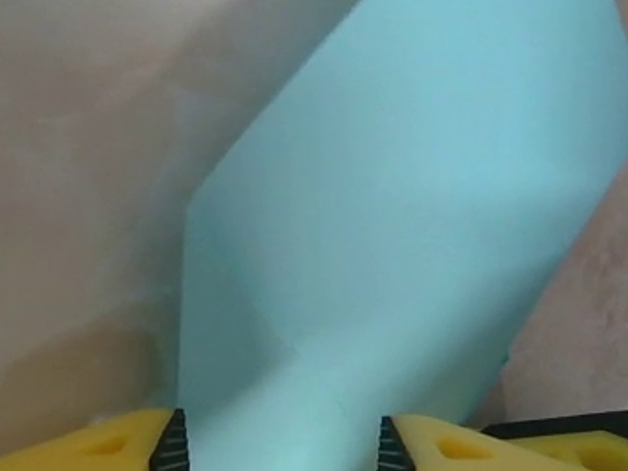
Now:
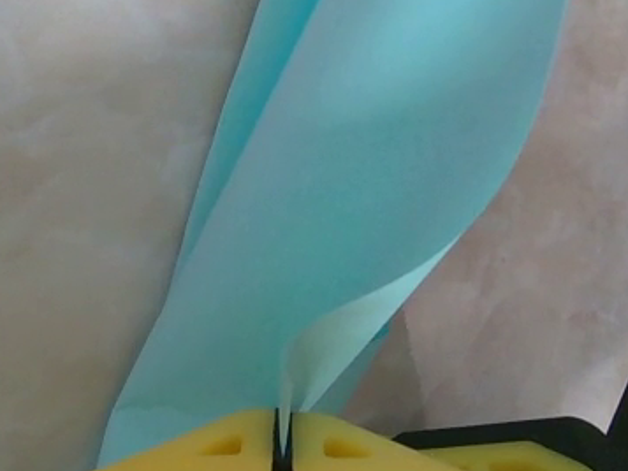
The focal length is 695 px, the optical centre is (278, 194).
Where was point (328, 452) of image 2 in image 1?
on the gripper
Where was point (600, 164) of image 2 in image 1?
out of view
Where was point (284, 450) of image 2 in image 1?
on the gripper
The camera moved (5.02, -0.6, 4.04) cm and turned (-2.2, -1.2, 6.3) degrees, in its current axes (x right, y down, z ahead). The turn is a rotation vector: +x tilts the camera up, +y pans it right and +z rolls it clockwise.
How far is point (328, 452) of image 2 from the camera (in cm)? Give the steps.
In image 1: it moves with the camera, so can't triangulate
Depth ≈ 7.9 cm
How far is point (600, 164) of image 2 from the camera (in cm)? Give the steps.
In image 1: out of view, so can't triangulate
Depth ≈ 19.7 cm
